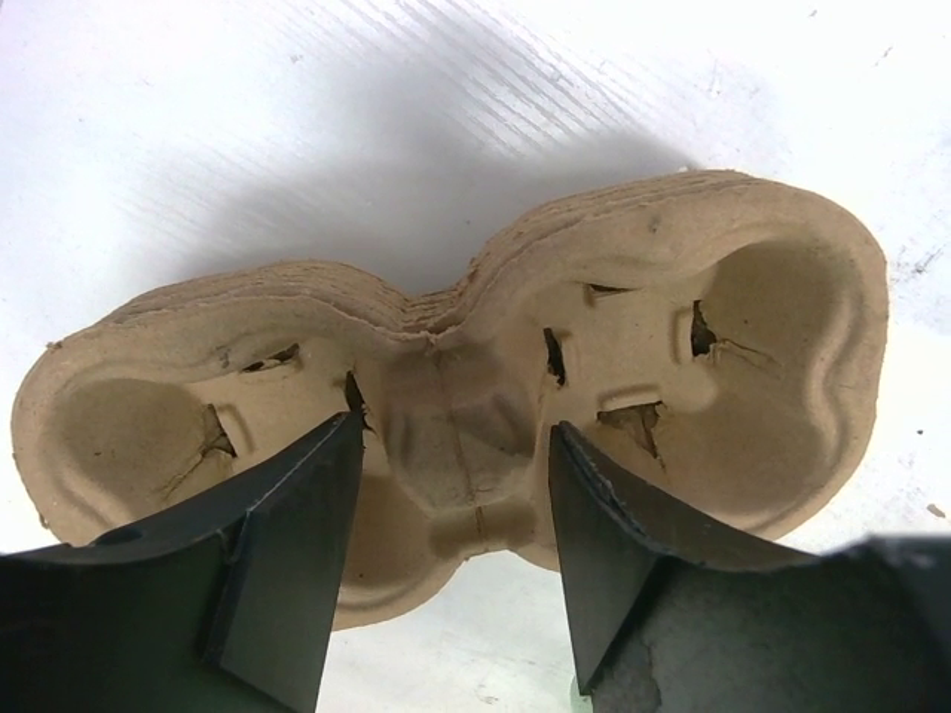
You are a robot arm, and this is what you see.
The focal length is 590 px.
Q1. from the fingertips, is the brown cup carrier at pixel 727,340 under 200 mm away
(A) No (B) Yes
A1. B

